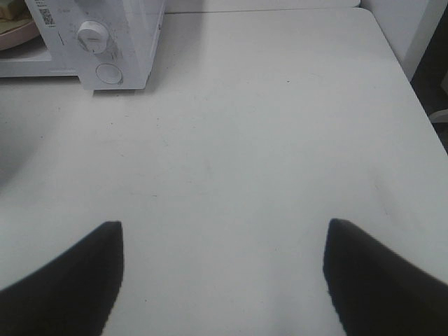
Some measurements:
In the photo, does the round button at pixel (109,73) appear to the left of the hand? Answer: Yes
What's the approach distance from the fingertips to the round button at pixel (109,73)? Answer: 40.9 cm
